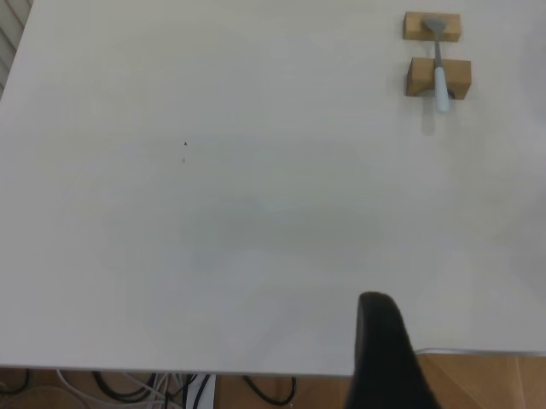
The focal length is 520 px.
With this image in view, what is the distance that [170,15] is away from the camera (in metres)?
0.642

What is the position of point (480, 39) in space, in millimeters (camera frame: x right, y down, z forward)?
(231, -196, 603)

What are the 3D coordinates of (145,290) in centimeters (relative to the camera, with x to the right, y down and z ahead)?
(-12.5, 7.4, 49.0)

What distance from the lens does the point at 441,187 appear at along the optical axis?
52.4 cm

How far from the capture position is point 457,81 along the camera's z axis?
0.539 meters

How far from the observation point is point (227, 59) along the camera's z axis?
60.8 centimetres

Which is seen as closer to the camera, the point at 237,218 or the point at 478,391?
the point at 237,218

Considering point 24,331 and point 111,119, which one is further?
point 111,119

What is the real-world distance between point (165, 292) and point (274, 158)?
0.575 feet

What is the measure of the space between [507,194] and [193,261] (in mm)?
313

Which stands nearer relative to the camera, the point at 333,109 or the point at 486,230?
the point at 486,230

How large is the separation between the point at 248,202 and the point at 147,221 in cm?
10.3

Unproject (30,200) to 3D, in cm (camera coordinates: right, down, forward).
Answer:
(-25.3, -1.0, 53.7)

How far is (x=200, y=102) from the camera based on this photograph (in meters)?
0.583

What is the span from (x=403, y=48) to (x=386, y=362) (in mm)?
566

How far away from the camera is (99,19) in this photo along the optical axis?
644 millimetres

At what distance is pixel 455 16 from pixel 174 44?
1.068 feet

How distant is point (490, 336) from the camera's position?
1.502ft

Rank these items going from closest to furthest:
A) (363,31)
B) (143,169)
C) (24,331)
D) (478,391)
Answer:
(24,331)
(143,169)
(363,31)
(478,391)

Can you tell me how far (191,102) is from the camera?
58.3cm

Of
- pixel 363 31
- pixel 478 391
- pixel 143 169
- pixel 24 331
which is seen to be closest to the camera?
pixel 24 331

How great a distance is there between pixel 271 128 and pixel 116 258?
0.209m

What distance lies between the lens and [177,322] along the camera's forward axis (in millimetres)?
475
